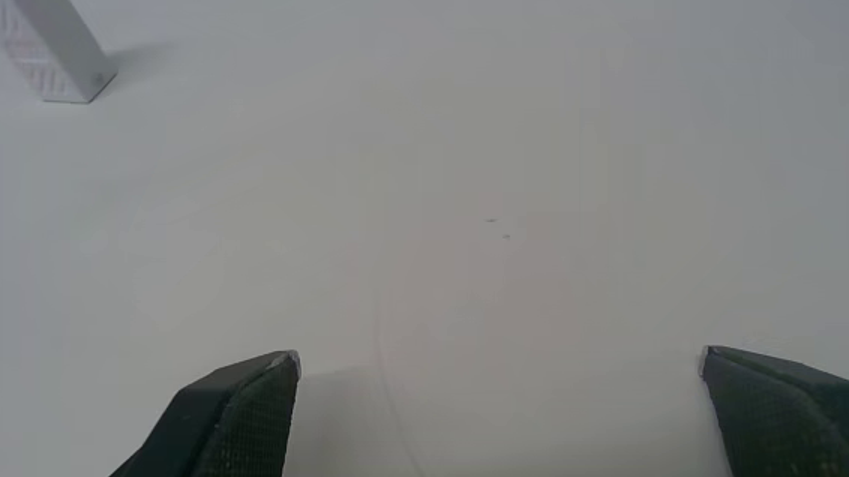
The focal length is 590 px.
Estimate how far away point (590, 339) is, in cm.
10.8
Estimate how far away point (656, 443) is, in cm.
9.7
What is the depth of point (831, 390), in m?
0.07
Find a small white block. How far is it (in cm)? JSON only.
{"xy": [44, 51], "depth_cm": 17.0}
